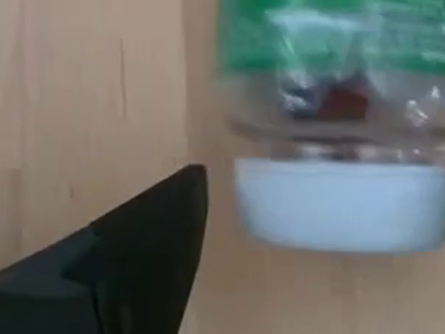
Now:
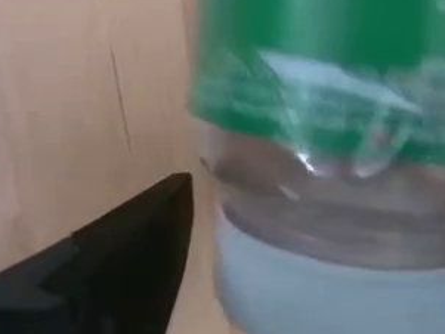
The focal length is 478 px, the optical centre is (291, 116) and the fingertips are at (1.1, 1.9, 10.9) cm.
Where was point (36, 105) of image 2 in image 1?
[50, 89]
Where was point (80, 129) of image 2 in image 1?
[87, 110]
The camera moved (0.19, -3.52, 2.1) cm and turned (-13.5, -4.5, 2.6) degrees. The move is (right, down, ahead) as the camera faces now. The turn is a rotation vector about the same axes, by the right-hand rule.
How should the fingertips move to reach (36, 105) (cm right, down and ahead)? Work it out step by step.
In image 1: (50, 89)
Lens distortion: small
Without the rotation = (50, 89) rotated by (13.5, 4.5, -2.6) degrees = (84, -14)
Disparity in y = -14 - 105 = -119 px
Pixels from centre = -14 - 116 = -130 px
Depth = (focal length * move down - pixels from centre * move ahead) / disparity = (478 * (-3.52) - (-130) * 2.1) / (-119) = (-1682.56 - (-273)) / (-119) = -1409.56 / (-119) = 11.8 cm
Right of the camera = (x - centre x) * depth / focal length = (36 - 291) * 11.8 / 478 = -6.3 cm
Down from the camera = (y - centre y) * depth / focal length = (105 - 116) * 11.8 / 478 = -0.3 cm
From the fingertips = (right, down, depth) - fingertips = (-6.3, -0.3, 11.8) - (1.1, 1.9, 10.9) = (-7.4, -2.2, 0.9) cm
Between the fingers? no
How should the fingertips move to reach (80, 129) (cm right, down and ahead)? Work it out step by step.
In image 1: (87, 110)
Lens distortion: small
Without the rotation = (87, 110) rotated by (13.5, 4.5, -2.6) degrees = (122, 5)
Disparity in y = 5 - 129 = -124 px
Pixels from centre = 5 - 116 = -111 px
Depth = (focal length * move down - pixels from centre * move ahead) / disparity = (478 * (-3.52) - (-111) * 2.1) / (-124) = (-1682.56 - (-233.1)) / (-124) = -1449.46 / (-124) = 11.7 cm
Right of the camera = (x - centre x) * depth / focal length = (80 - 291) * 11.7 / 478 = -5.2 cm
Down from the camera = (y - centre y) * depth / focal length = (129 - 116) * 11.7 / 478 = 0.3 cm
From the fingertips = (right, down, depth) - fingertips = (-5.2, 0.3, 11.7) - (1.1, 1.9, 10.9) = (-6.3, -1.6, 0.8) cm
Between the fingers? no
